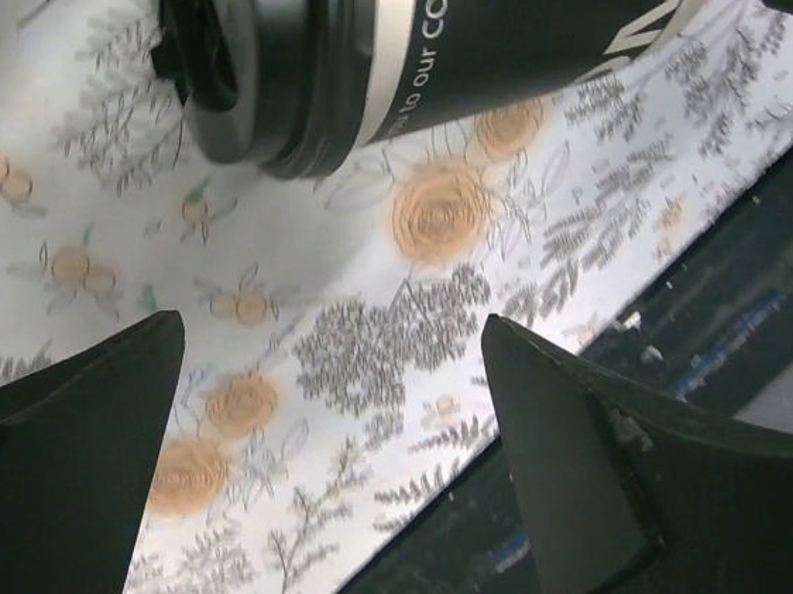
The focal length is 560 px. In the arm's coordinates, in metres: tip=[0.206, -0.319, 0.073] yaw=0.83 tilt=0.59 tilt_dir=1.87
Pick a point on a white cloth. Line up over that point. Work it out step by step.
White cloth: pixel (64, 212)
Spot straight below the gripper: (287, 259)
Error right in the image ≈ -0.069 m
Error up in the image ≈ 0.024 m
Image right, in the arm's axes = (cos(yaw), sin(yaw)) = (cos(0.83), sin(0.83)) = (0.675, 0.738)
Image up, in the arm's axes = (-sin(yaw), cos(yaw)) = (-0.738, 0.675)
Move = error right × image right + error up × image up = -0.069 × (0.675, 0.738) + 0.024 × (-0.738, 0.675) = (-0.064, -0.035) m
Target = tip + move = (0.206, -0.319) + (-0.064, -0.035) = (0.142, -0.354) m
Length of the move = √((-0.064)² + (-0.035)²) = 0.073 m
Already lined up (within 0.02 m)? 0.073 ≥ 0.02, so no
